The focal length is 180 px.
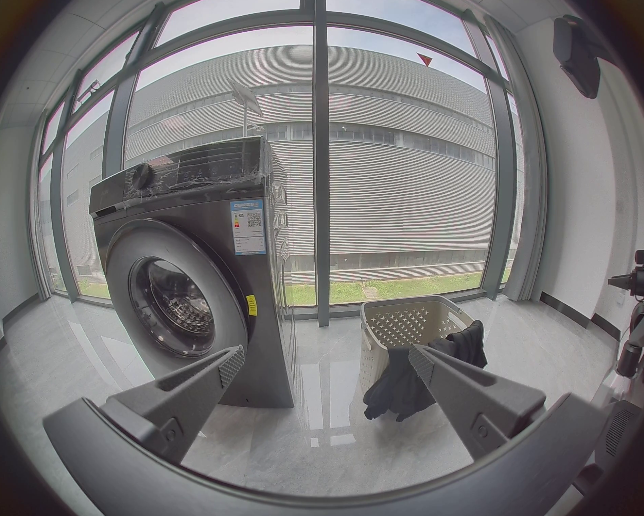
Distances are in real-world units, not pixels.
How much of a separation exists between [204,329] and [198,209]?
0.373 metres

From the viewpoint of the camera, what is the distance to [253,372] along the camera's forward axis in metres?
0.444

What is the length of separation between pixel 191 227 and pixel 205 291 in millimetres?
140

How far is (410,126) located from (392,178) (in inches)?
14.53

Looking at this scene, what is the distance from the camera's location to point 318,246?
2.879 ft

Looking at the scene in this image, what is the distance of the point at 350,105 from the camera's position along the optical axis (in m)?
0.804

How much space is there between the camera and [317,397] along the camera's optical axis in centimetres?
58.0

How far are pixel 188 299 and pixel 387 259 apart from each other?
1067 mm

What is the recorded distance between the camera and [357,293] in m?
1.158

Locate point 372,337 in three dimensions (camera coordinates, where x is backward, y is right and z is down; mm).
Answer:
(-465, 143, 227)

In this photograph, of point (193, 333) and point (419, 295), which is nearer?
point (193, 333)

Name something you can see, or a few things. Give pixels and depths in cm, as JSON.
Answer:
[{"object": "basket", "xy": [405, 318], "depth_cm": 65.7}]

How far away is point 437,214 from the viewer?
41.09 inches

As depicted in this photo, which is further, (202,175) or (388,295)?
(388,295)

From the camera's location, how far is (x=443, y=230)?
1083mm

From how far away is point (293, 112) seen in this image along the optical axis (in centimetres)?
79.9

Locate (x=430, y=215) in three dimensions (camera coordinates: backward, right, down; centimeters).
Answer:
(-104.2, 71.7, -28.2)

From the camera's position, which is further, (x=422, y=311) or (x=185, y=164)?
(x=422, y=311)
